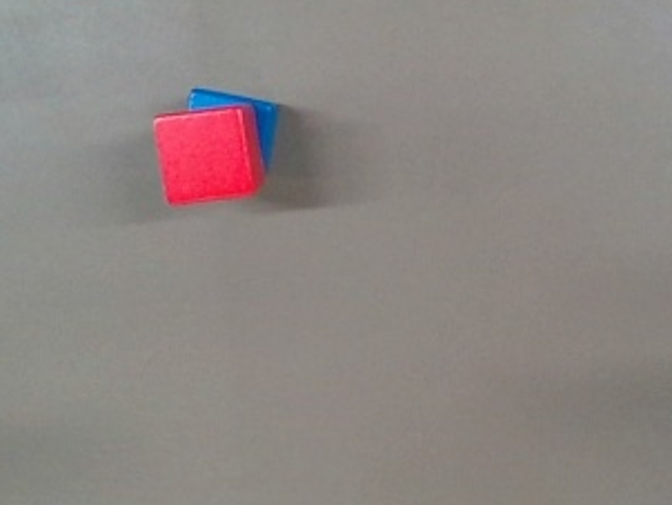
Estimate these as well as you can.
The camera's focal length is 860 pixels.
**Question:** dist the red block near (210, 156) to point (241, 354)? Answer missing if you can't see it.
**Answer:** 6.6 inches

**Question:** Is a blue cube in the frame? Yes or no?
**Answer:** yes

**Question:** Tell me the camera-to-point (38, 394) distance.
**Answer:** 24.0 inches

